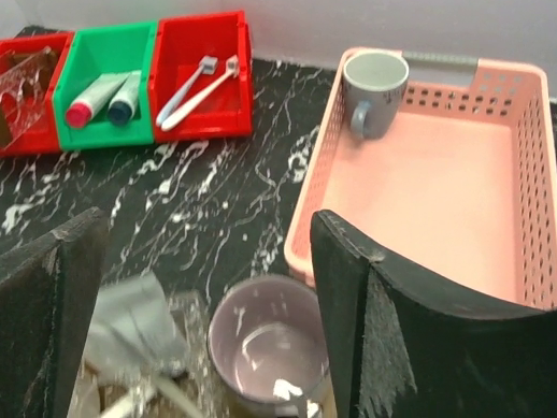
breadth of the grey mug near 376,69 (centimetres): 6.0
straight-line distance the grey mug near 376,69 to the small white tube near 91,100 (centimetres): 34.8
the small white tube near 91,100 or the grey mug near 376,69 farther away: small white tube
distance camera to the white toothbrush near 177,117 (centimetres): 54.8
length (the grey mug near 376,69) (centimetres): 10.0
